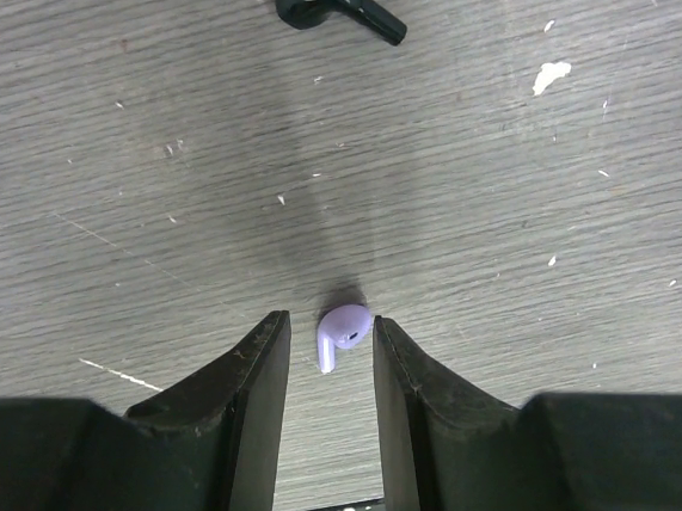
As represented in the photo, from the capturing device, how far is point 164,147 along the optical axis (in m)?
0.13

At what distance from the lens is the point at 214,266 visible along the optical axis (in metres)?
0.15

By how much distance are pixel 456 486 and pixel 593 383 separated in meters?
0.17

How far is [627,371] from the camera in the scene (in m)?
0.20

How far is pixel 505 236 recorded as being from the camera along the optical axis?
0.512 feet

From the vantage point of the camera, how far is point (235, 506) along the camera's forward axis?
0.234 ft

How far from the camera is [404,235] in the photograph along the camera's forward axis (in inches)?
6.03

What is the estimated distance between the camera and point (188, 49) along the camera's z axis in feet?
0.39

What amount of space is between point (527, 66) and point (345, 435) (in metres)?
0.16

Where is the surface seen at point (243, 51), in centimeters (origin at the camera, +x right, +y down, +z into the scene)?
(-2.5, -5.2, 12.1)

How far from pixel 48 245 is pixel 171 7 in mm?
83

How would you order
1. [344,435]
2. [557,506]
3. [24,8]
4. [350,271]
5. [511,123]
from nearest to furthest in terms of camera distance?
[557,506] → [24,8] → [511,123] → [350,271] → [344,435]

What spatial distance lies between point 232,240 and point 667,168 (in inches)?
5.45

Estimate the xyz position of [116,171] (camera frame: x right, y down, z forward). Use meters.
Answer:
(-0.065, -0.024, 0.135)

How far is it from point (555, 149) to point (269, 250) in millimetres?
93

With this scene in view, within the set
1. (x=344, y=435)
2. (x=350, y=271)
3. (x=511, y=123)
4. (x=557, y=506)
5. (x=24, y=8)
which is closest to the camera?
(x=557, y=506)

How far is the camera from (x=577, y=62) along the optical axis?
0.13 m

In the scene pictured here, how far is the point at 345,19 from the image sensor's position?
11.9 cm

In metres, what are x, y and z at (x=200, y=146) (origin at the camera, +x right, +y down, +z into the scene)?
(-0.040, -0.031, 0.133)

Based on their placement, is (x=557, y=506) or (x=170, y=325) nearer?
(x=557, y=506)

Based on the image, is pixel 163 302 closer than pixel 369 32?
No

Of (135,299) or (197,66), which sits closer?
(197,66)

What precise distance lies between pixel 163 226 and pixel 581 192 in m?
0.13
